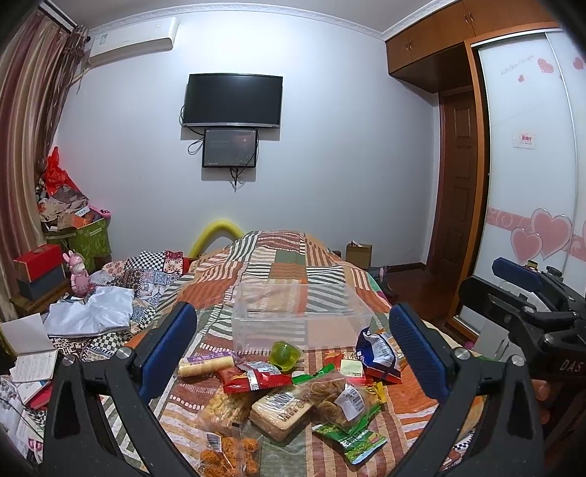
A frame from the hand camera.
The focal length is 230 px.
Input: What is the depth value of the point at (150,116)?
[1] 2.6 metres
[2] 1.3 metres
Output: [2]
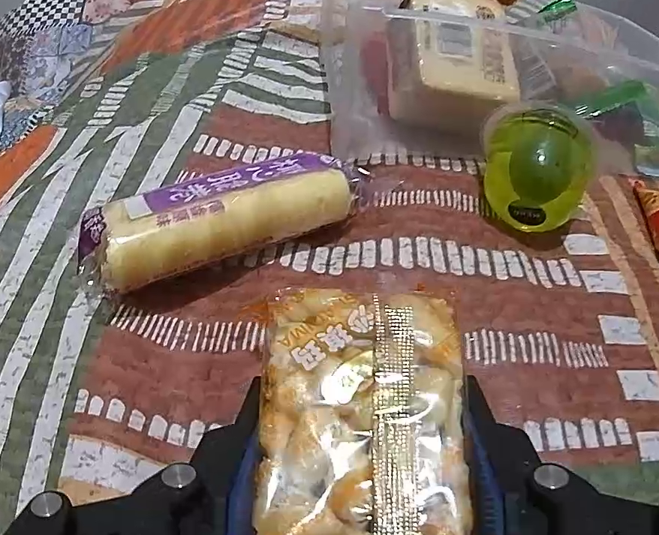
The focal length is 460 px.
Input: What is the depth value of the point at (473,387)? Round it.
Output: 0.1 metres
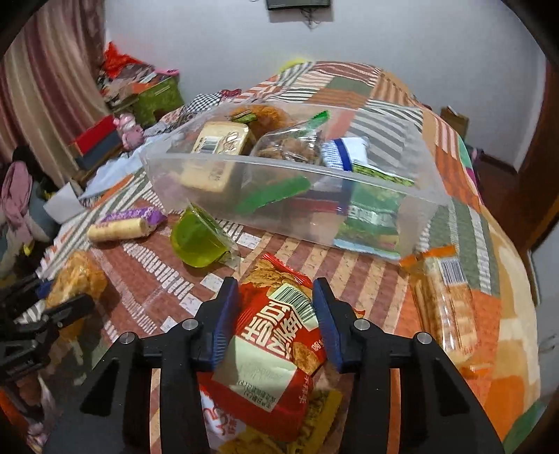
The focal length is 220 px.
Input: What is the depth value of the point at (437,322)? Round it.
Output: 0.1 metres
